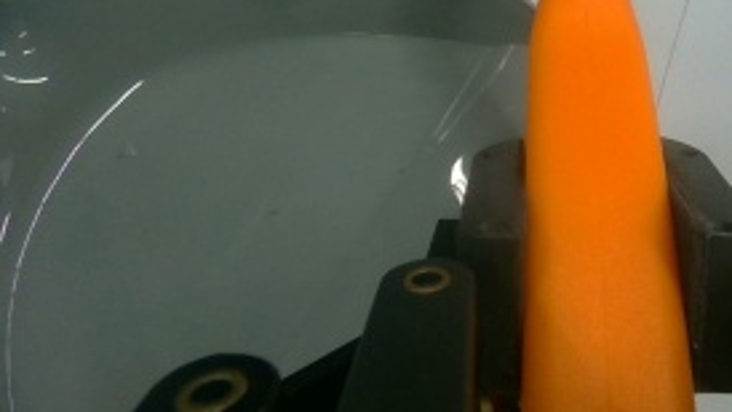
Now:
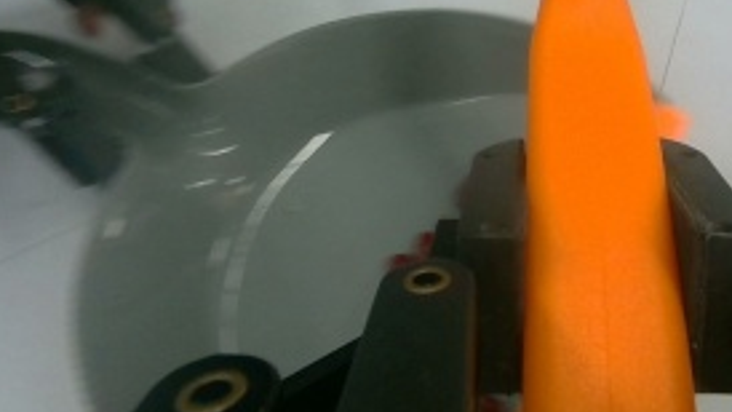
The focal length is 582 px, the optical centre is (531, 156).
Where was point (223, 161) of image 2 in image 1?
[30, 94]
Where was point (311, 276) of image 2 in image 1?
[113, 246]
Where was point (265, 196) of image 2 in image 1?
[76, 141]
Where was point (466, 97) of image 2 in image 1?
[343, 35]
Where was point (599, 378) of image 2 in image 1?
moved
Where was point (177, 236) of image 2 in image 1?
out of view
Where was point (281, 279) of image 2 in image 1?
[76, 247]
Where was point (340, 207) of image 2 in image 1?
[166, 161]
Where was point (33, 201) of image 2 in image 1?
out of view
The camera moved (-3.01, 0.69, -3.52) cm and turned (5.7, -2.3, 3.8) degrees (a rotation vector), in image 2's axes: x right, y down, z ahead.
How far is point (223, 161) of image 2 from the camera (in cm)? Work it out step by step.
Same point in image 1: (30, 94)
Lens distortion: small
With the camera's turn undone = (30, 94) rotated by (-5.7, 2.3, -3.8) degrees = (70, 185)
Parallax in x = 70 - 223 = -153 px
Pixels from centre = 70 - 531 = -461 px
Depth = (focal length * move right - pixels from centre * move ahead) / parallax = (582 * (-3.01) - (-461) * (-3.52)) / (-153) = (-1751.82 - 1622.72) / (-153) = -3374.54 / (-153) = 22.1 cm
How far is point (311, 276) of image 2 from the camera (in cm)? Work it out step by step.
Same point in image 1: (113, 246)
Lens distortion: small
With the camera's turn undone = (113, 246) rotated by (-5.7, 2.3, -3.8) degrees = (147, 330)
Parallax in x = 147 - 311 = -164 px
Pixels from centre = 147 - 531 = -384 px
Depth = (focal length * move right - pixels from centre * move ahead) / parallax = (582 * (-3.01) - (-384) * (-3.52)) / (-164) = (-1751.82 - 1351.68) / (-164) = -3103.5 / (-164) = 18.9 cm
